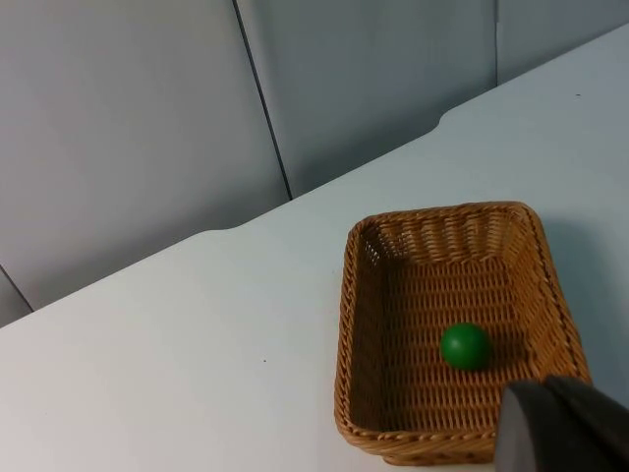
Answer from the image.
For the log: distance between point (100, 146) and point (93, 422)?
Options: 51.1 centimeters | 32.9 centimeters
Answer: 32.9 centimeters
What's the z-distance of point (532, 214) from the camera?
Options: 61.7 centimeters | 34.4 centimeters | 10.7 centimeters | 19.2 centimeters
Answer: 61.7 centimeters
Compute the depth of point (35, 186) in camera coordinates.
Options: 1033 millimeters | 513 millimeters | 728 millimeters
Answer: 728 millimeters
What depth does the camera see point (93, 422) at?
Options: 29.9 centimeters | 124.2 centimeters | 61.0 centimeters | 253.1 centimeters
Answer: 61.0 centimeters
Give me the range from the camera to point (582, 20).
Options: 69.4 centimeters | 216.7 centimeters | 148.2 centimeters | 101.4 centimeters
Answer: 101.4 centimeters
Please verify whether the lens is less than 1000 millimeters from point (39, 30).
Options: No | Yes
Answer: Yes
